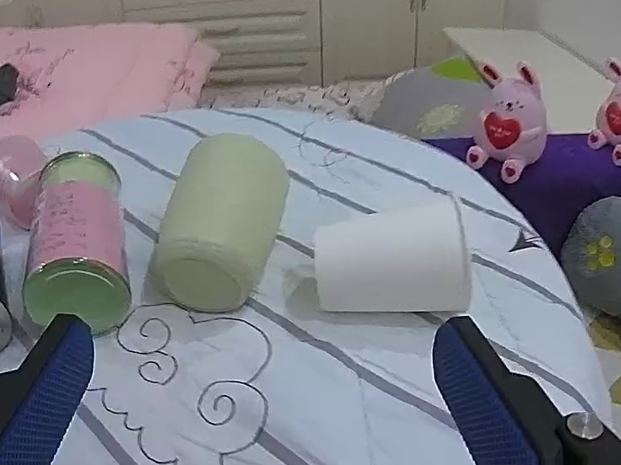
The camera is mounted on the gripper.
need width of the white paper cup 57 millimeters
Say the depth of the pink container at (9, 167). 386 millimeters
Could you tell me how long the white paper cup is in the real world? 85 millimeters
